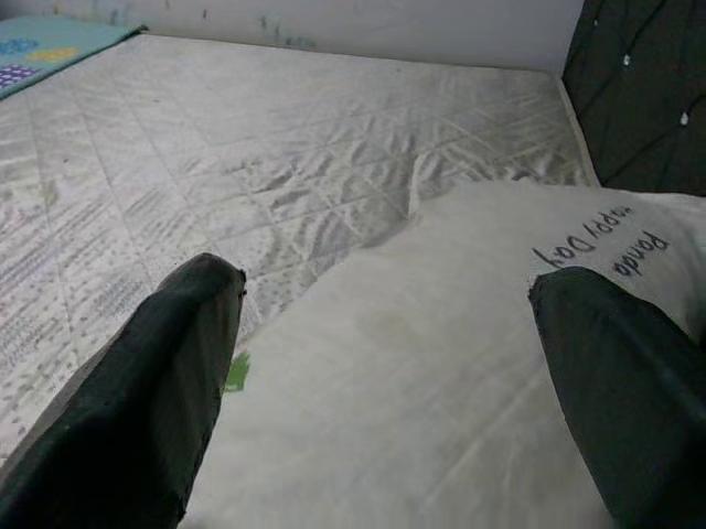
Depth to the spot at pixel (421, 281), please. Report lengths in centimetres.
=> About 35.3 centimeters from the camera.
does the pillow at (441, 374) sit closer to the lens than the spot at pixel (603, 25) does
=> Yes
